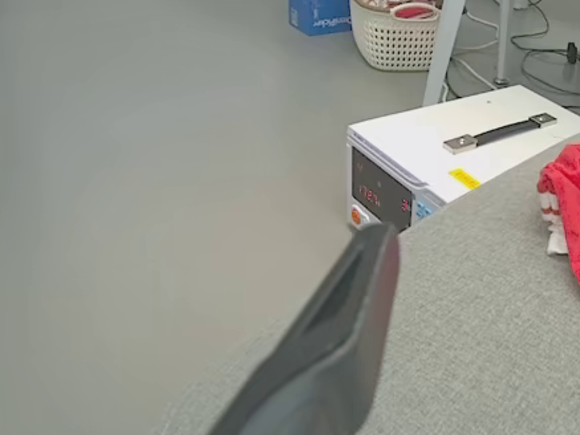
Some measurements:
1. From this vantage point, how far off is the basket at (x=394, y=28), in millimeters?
1446mm
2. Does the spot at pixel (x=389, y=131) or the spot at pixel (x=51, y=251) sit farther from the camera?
the spot at pixel (x=51, y=251)
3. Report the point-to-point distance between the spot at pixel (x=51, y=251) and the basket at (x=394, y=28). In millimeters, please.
829mm
